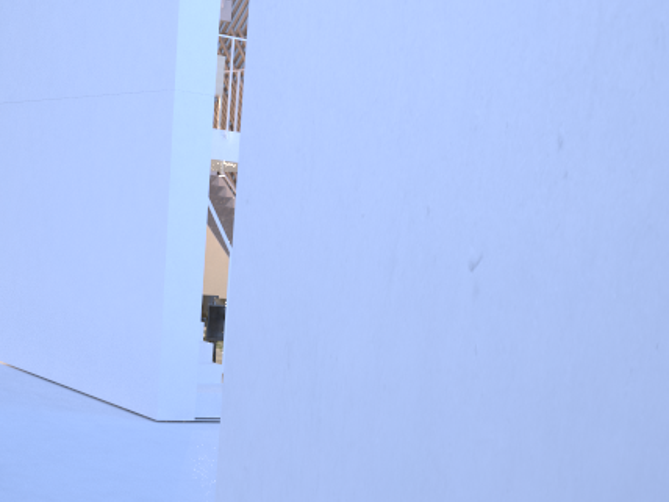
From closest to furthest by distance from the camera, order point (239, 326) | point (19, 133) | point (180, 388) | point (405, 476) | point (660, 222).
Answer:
point (660, 222) → point (405, 476) → point (239, 326) → point (180, 388) → point (19, 133)

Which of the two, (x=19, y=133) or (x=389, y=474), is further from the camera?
(x=19, y=133)

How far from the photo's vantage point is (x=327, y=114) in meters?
1.21

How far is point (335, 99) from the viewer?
3.93 feet

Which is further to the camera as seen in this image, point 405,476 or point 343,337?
point 343,337

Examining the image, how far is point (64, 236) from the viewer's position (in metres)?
6.92

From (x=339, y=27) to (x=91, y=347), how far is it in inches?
219

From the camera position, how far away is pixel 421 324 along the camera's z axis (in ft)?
3.50

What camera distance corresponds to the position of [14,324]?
7.51m

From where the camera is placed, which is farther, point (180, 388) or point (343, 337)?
point (180, 388)

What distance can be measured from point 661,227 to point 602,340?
0.08 metres

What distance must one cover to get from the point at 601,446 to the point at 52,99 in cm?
647

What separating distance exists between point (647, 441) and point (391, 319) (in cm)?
30

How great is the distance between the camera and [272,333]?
1260 millimetres

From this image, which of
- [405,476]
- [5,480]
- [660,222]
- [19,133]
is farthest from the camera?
[19,133]

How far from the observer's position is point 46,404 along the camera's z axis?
6.19m

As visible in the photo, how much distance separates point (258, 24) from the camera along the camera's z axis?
4.32 ft

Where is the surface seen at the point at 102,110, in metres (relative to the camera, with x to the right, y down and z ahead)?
(-1.09, -0.61, 6.57)

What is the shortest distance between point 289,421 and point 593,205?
0.41m

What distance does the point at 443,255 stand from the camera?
105cm

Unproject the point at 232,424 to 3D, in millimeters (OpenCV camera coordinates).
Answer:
(-103, 169, 1315)

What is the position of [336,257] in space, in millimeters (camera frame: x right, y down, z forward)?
(2, 8, 1179)

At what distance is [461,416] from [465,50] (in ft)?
0.87
